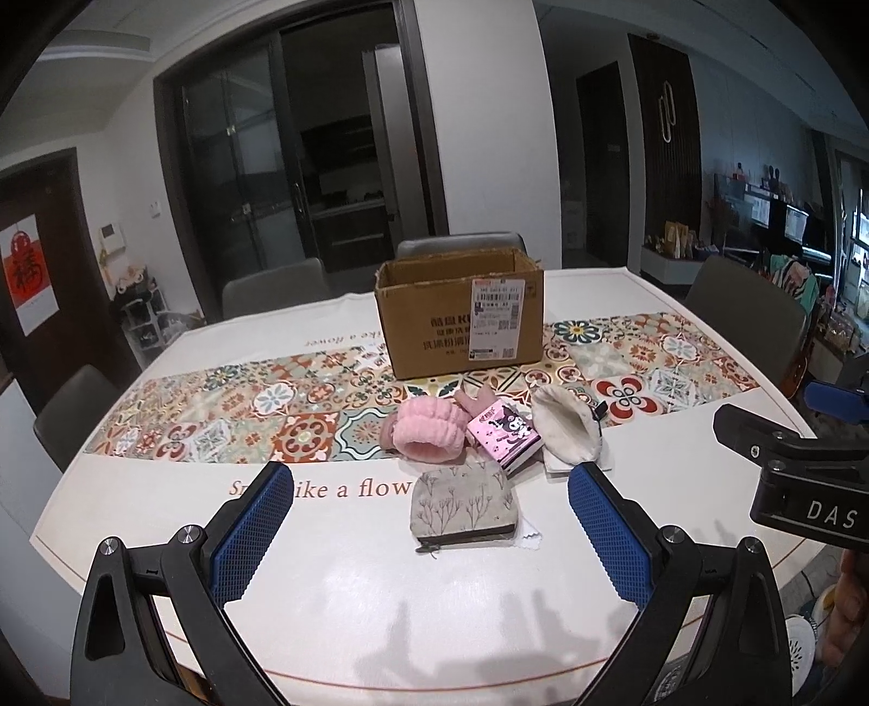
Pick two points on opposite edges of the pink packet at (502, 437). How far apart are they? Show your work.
True size ≈ 5.6 cm
Edges: (487, 452), (525, 416)
Size in pixels = √((525 - 487)² + (452 - 416)²) = 52 px
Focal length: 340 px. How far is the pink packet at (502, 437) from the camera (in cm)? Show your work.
Depth = focal length · true size / size in pixels = 340 · 5.6 / 52 = 36.6 cm
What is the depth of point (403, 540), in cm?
29.4
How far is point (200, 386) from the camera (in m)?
0.593
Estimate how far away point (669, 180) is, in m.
1.864
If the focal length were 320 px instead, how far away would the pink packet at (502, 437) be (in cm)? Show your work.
Depth = focal length · true size / size in pixels = 320 · 5.6 / 52 = 34.5 cm
